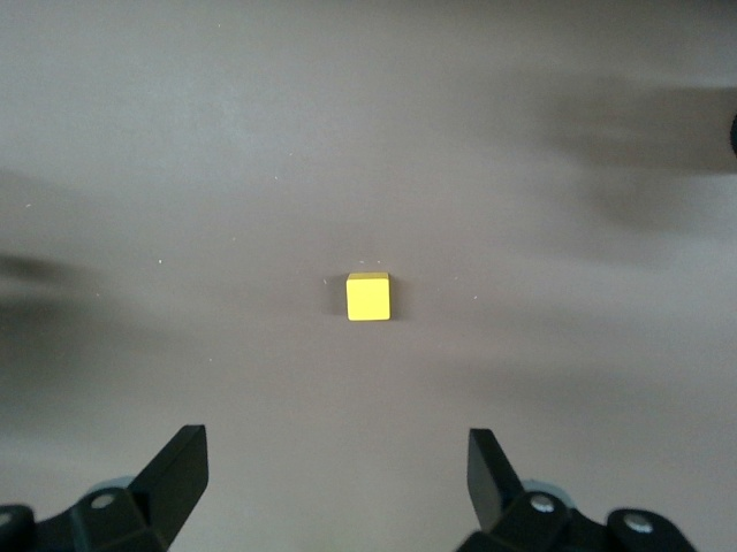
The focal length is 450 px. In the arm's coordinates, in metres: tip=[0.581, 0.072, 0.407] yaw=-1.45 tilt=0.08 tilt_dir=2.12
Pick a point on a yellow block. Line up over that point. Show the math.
Yellow block: at (369, 297)
Spot straight below the gripper: (381, 283)
Gap right in the picture ≈ -0.014 m
Gap up in the picture ≈ -0.016 m
Picture right, in the arm's axes = (cos(yaw), sin(yaw)) = (cos(-1.45), sin(-1.45)) = (0.121, -0.993)
Picture up, in the arm's axes = (-sin(yaw), cos(yaw)) = (0.993, 0.121)
Move = gap right × picture right + gap up × picture up = -0.014 × (0.121, -0.993) + (-0.016) × (0.993, 0.121) = (-0.018, 0.012) m
New position = tip + move = (0.581, 0.072) + (-0.018, 0.012) = (0.563, 0.084) m
Length of the move = √((-0.018)² + 0.012²) = 0.022 m
Lined up before moving (within 0.02 m)? 0.022 ≥ 0.02, so no
